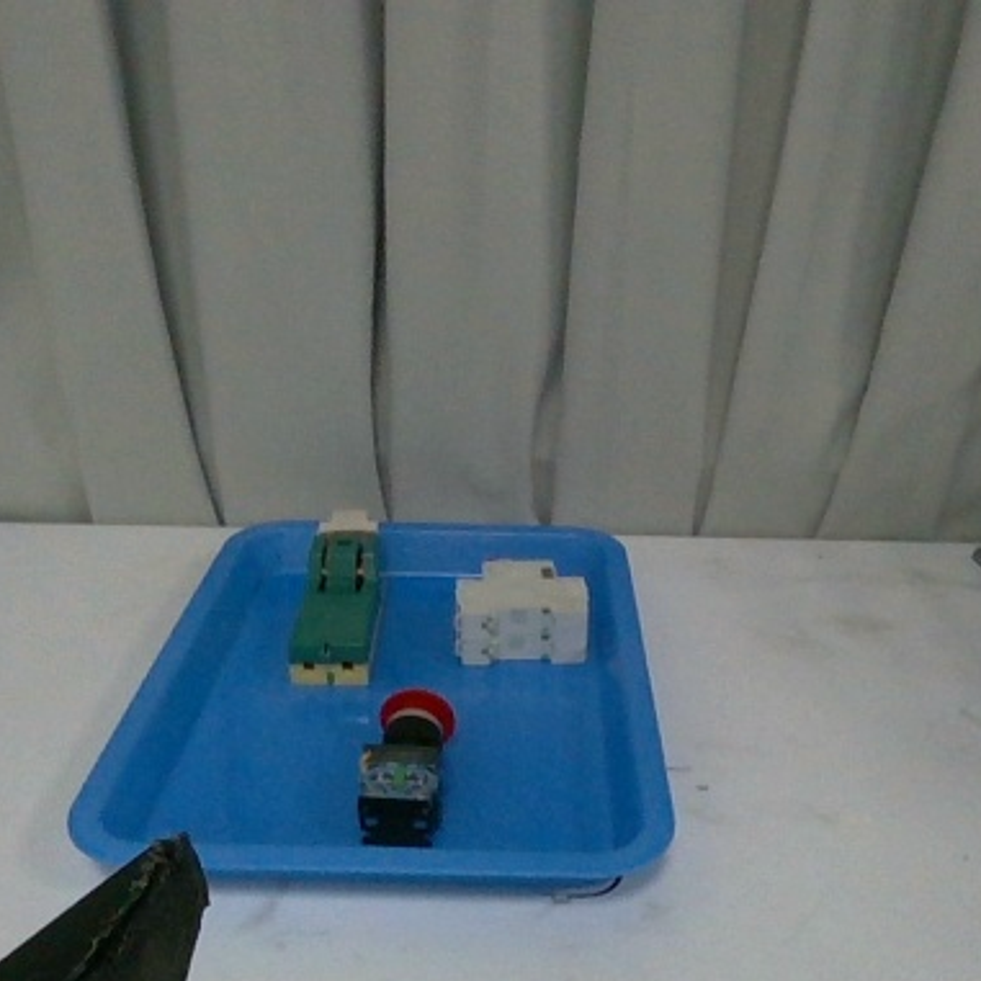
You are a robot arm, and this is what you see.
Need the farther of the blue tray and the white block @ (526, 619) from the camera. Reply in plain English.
The more distant is the white block.

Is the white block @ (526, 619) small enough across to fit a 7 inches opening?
yes

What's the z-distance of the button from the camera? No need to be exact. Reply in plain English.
19 inches, roughly.

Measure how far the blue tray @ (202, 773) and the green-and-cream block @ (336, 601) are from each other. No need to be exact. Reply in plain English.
About 6 inches, straight-line.

